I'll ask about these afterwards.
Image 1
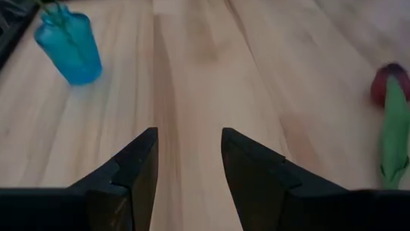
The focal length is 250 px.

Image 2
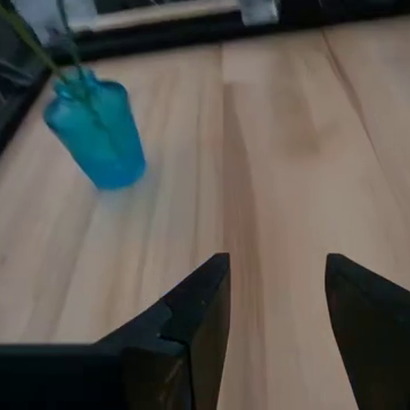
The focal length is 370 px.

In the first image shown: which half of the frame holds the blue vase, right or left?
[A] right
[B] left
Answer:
[B]
